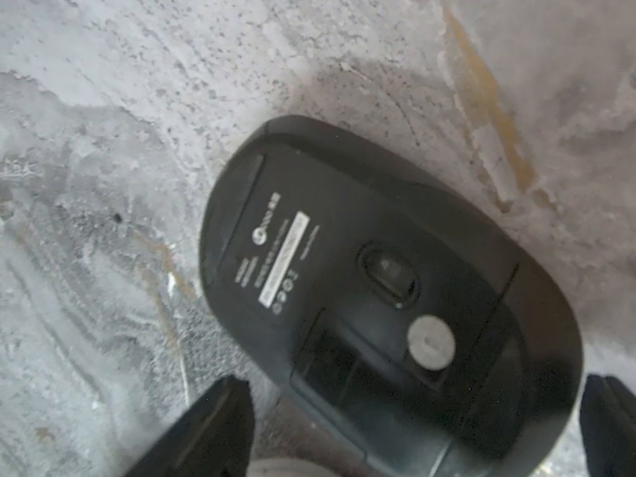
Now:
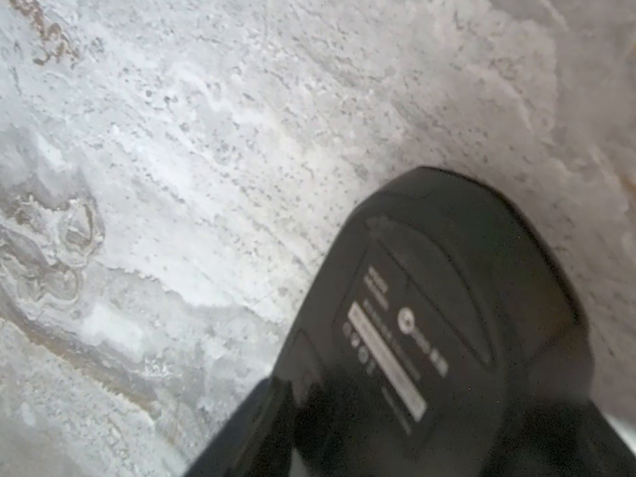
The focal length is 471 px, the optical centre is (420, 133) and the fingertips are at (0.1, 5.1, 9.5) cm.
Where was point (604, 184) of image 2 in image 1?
[432, 13]
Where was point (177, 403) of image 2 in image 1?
[33, 202]
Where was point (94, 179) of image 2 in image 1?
out of view
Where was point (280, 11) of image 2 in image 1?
out of view
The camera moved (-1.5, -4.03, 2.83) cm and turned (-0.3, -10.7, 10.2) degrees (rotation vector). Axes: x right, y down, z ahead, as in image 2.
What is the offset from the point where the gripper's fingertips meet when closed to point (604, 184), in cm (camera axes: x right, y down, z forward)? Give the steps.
Same point in image 1: (432, 13)
Lens distortion: small
Without the rotation = (432, 13) rotated by (0.3, 10.7, -10.2) degrees = (499, 0)
Shift in y = 0 - 184 = -184 px
Pixels from centre = 0 - 133 = -133 px
Depth = (focal length * move down - pixels from centre * move ahead) / shift = (471 * (-4.03) - (-133) * 2.83) / (-184) = (-1898.13 - (-376.39)) / (-184) = -1521.74 / (-184) = 8.3 cm
Right of the camera = (x - centre x) * depth / focal length = (604 - 420) * 8.3 / 471 = 3.2 cm
Down from the camera = (y - centre y) * depth / focal length = (184 - 133) * 8.3 / 471 = 0.9 cm
From the fingertips = (right, down, depth) - fingertips = (3.2, 0.9, 8.3) - (0.1, 5.1, 9.5) = (3.1, -4.2, -1.2) cm
Between the fingers? no
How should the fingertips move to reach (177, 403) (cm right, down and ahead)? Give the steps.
Same point in image 1: (33, 202)
Lens distortion: small, but non-square pixels can throw off triangulation
Depth by eye: about 15.2 cm
Right of the camera: about -7.8 cm
Down from the camera: about 8.2 cm
From the fingertips = (right, down, depth) - fingertips = (-7.8, 8.2, 15.2) - (0.1, 5.1, 9.5) = (-7.9, 3.1, 5.7) cm
Between the fingers? no
